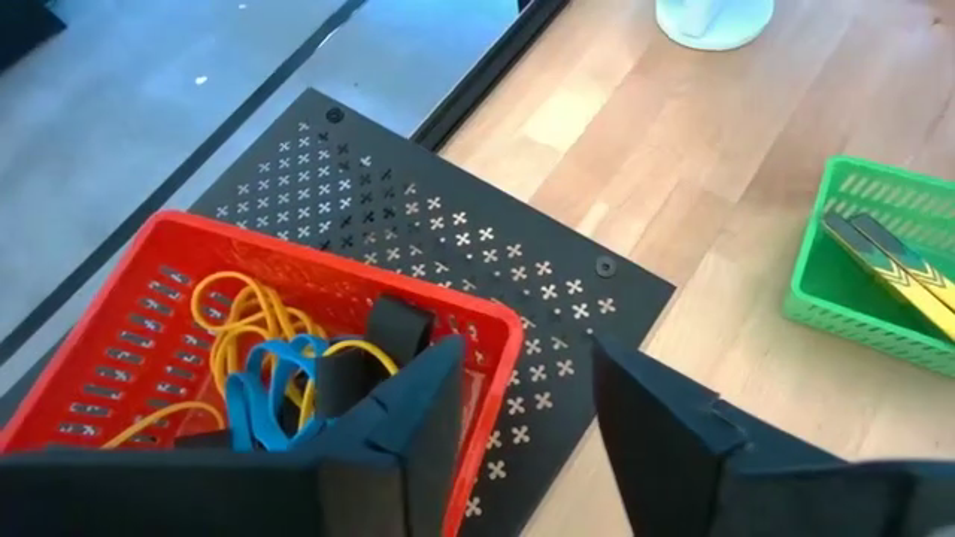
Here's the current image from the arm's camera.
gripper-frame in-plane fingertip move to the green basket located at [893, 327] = right: 0.229 m, down: 0.070 m
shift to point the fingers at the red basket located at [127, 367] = left: 0.147 m, down: 0.042 m
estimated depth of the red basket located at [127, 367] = 0.184 m
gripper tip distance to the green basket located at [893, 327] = 0.286 m
